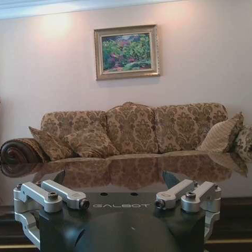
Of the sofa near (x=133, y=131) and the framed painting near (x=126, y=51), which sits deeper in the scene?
The framed painting is more distant.
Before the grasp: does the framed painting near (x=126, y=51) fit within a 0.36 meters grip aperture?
No
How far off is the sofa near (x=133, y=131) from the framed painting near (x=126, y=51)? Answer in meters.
roughly 1.00 meters
